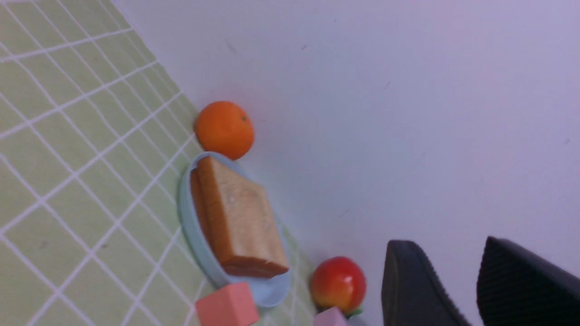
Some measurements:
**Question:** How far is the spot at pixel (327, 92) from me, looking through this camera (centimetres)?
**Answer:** 55.0

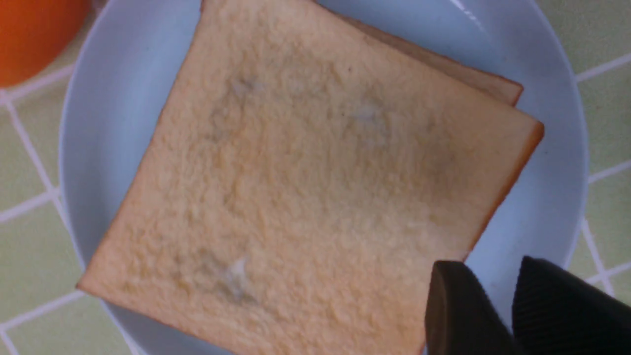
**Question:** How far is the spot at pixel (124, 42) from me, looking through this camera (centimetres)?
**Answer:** 16.6

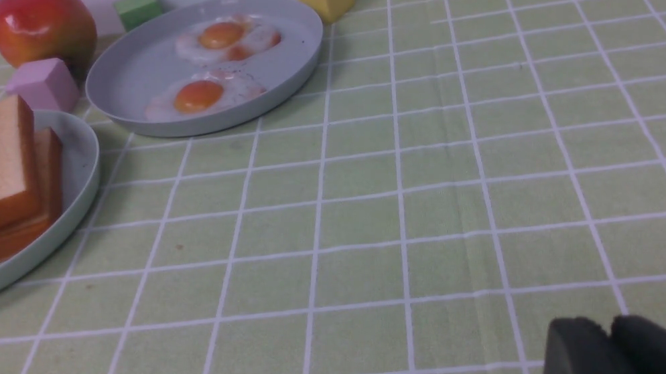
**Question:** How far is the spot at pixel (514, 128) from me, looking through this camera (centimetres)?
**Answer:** 37.6

